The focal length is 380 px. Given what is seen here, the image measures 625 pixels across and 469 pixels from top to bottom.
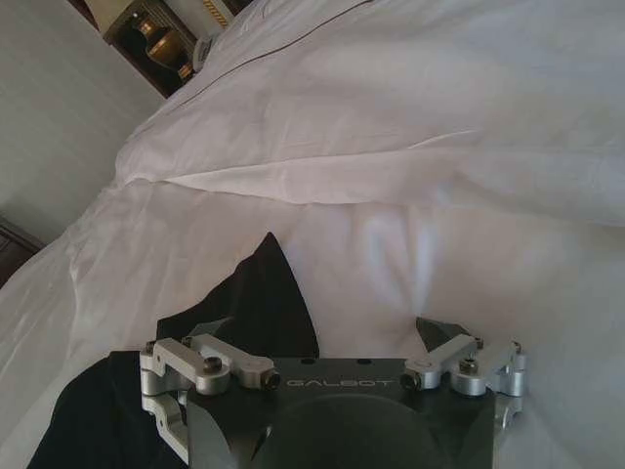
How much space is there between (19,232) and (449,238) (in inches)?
123.94

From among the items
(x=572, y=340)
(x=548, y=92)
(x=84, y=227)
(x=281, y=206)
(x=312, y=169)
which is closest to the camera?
(x=572, y=340)

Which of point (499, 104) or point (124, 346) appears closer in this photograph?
point (499, 104)

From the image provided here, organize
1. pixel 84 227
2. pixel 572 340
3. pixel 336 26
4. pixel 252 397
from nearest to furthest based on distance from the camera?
pixel 252 397
pixel 572 340
pixel 336 26
pixel 84 227

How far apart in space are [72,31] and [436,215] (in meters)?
3.622

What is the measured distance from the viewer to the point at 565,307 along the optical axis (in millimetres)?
143

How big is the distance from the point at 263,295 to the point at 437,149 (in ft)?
0.469

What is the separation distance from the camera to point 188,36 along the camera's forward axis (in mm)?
2223

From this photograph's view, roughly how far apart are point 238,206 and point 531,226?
26.9 cm

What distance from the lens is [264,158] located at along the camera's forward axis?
13.21 inches

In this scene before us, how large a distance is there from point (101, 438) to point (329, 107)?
290 millimetres

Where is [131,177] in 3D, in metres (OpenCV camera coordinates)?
(-0.405, -0.137, 0.870)

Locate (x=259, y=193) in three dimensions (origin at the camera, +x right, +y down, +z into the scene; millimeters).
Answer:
(-45, -40, 353)

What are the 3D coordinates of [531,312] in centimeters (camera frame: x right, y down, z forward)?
(8.8, 3.0, 15.0)

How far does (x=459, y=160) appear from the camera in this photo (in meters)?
0.176

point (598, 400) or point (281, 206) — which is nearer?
point (598, 400)

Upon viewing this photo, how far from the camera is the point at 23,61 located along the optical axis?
2745 millimetres

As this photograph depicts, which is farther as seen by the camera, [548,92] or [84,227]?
[84,227]

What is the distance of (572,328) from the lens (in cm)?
13.9

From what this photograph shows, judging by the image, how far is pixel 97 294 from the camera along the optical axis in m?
0.502

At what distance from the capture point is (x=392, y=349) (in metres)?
0.182

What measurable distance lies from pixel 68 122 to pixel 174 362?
136.45 inches

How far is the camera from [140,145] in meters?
0.846
